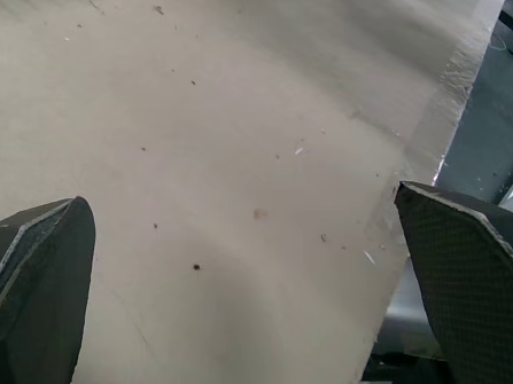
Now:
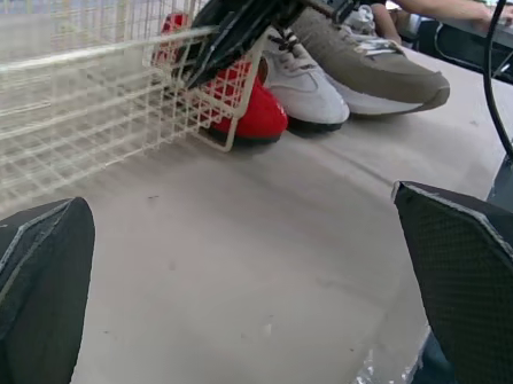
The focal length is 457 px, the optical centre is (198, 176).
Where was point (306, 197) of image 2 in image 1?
[322, 30]
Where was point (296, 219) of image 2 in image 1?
[315, 51]
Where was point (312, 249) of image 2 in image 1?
[333, 81]
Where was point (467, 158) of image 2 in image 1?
[468, 11]
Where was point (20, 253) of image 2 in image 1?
on the gripper
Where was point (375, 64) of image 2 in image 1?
out of view
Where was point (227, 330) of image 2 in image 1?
[260, 152]
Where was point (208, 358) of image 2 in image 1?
[245, 177]
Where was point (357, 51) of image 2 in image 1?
out of view
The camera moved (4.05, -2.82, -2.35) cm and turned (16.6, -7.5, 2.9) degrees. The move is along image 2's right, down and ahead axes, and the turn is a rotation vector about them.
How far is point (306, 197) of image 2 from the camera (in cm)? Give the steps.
Same point in image 1: (322, 30)
Lens distortion: small
With the camera's turn undone = (322, 30) rotated by (-16.6, 7.5, -2.9) degrees = (377, 157)
Disparity in x = 377 − 306 = 71 px
Pixels from centre = 377 − 198 = 179 px
Depth = (focal length × move right − pixels from centre × move ahead) ÷ disparity = (457 × 4.05 − 179 × (-2.35)) ÷ 71 = (1850.85 − (-420.65)) ÷ 71 = 2271.5 ÷ 71 = 32.0 cm
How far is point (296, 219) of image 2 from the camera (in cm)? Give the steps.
Same point in image 1: (315, 51)
Lens distortion: small
With the camera's turn undone = (315, 51) rotated by (-16.6, 7.5, -2.9) degrees = (373, 177)
Disparity in x = 373 − 296 = 77 px
Pixels from centre = 373 − 198 = 175 px
Depth = (focal length × move right − pixels from centre × move ahead) ÷ disparity = (457 × 4.05 − 175 × (-2.35)) ÷ 77 = (1850.85 − (-411.25)) ÷ 77 = 2262.1 ÷ 77 = 29.4 cm
